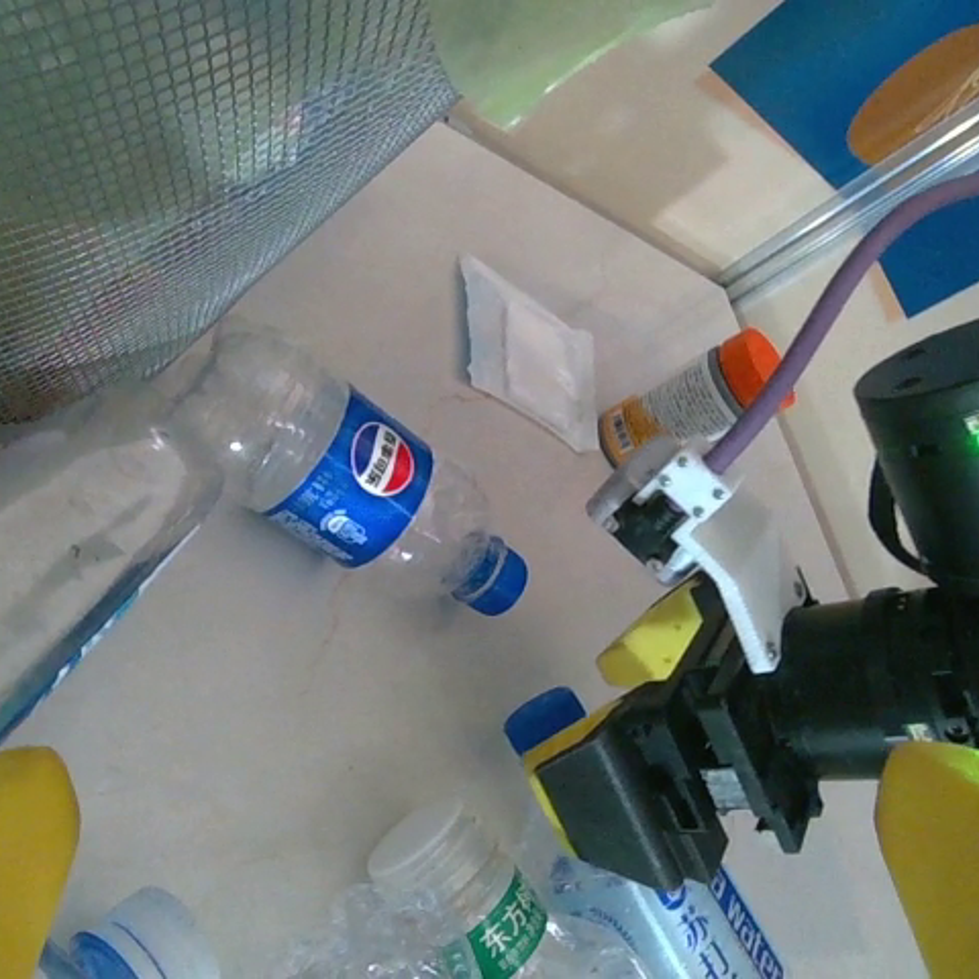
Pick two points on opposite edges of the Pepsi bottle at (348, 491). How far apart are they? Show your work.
Real span ~ 5.4 cm
Edge pixels: (309, 545), (399, 424)
Span in the image = sqrt((399 - 309)**2 + (545 - 424)**2) = 151 px
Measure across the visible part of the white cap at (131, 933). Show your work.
Real span ~ 2.7 cm
Edge pixels: (78, 933), (198, 933)
Span in the image = 198 - 78 = 120 px
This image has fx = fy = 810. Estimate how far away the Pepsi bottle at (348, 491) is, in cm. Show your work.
Depth = focal length * real span / span in the image = 810 * 5.4 / 151 = 29.0 cm
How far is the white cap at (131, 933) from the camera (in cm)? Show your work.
Depth = focal length * real span / span in the image = 810 * 2.7 / 120 = 18.2 cm
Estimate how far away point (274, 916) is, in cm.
24.5
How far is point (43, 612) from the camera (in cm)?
18.7
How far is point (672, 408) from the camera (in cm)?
47.2
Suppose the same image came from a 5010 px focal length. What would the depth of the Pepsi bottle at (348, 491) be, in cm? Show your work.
Depth = focal length * real span / span in the image = 5010 * 5.4 / 151 = 179.2 cm
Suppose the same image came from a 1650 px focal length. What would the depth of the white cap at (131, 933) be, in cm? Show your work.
Depth = focal length * real span / span in the image = 1650 * 2.7 / 120 = 37.1 cm
